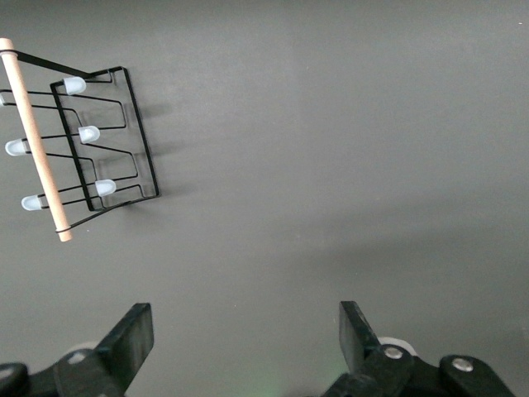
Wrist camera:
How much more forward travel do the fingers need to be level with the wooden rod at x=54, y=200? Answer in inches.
9.7 in from the fingertips.

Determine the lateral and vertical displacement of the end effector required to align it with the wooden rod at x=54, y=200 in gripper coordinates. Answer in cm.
The gripper should go 26.3 cm to the left and 4.3 cm up.

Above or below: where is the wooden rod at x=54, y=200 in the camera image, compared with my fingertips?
In the camera image, the wooden rod at x=54, y=200 is above the fingertips.

